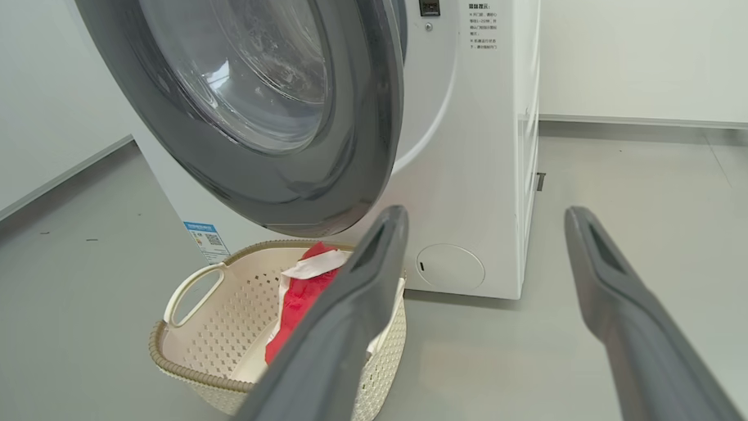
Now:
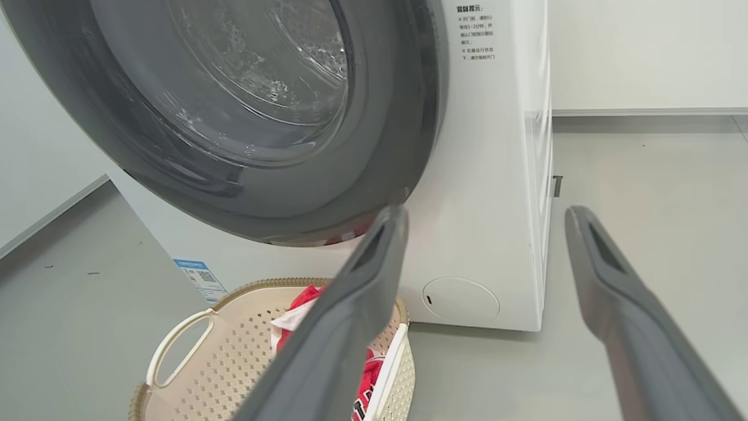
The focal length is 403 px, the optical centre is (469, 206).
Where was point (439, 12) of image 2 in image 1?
[452, 7]
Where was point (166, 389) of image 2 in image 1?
[181, 328]
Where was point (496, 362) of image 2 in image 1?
[479, 327]
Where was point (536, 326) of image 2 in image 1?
[516, 294]
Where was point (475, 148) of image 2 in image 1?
[475, 125]
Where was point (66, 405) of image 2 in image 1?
[67, 355]
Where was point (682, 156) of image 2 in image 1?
[655, 162]
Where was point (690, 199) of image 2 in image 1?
[659, 199]
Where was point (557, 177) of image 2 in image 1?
[541, 174]
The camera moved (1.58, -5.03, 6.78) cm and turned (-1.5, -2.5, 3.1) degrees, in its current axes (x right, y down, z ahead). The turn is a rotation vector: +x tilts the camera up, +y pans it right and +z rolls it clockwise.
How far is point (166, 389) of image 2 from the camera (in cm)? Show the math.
Match in image 1: (181, 328)
Lens distortion: too large to triangulate
Estimated depth ≈ 45.1 cm
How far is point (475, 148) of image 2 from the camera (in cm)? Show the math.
Match in image 1: (475, 125)
Lens distortion: small
With the camera's turn undone = (475, 125) rotated by (1.5, 2.5, -3.1) degrees = (488, 113)
Parallax in y = 113 - 148 = -35 px
Pixels from centre = 113 - 206 = -93 px
Depth = (focal length × move down - pixels from centre × move ahead) / parallax = (403 × (-5.03) - (-93) × 6.78) / (-35) = (-2027.09 - (-630.54)) / (-35) = -1396.55 / (-35) = 39.9 cm
